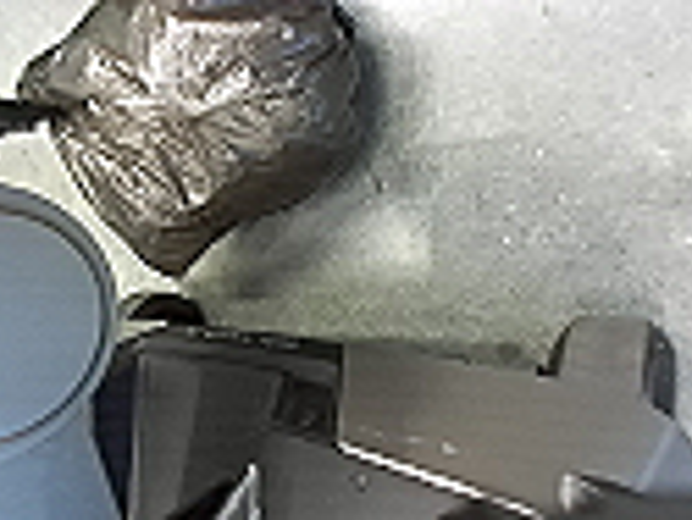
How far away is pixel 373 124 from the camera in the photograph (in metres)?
0.518

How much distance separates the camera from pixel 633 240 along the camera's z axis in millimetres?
408

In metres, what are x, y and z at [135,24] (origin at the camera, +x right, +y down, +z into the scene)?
(-0.178, -0.200, 0.422)

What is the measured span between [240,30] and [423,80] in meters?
0.178

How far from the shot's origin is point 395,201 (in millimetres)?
521

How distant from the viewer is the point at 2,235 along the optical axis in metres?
0.267

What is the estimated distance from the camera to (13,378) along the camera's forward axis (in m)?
0.267

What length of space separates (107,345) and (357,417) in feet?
0.526

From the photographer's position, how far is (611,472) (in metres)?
0.241

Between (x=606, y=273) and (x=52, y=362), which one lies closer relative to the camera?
(x=52, y=362)

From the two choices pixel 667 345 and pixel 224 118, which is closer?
pixel 667 345

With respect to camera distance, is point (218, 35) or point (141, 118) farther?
point (141, 118)

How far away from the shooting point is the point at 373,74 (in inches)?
19.98

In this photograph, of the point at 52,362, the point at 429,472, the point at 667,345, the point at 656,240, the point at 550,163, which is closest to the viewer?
the point at 429,472

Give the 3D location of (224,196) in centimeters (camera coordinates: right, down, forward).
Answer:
(-11.5, -6.0, 47.2)

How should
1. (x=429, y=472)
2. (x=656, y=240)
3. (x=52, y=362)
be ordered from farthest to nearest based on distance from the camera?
(x=656, y=240) → (x=52, y=362) → (x=429, y=472)

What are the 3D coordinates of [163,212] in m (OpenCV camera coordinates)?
(-0.177, -0.046, 0.484)

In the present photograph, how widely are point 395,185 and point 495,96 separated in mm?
128

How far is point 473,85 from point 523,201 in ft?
0.378

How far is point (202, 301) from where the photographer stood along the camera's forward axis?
722 millimetres

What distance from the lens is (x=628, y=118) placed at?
15.59 inches

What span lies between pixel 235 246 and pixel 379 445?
44.1cm

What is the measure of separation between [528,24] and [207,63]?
27.1 cm
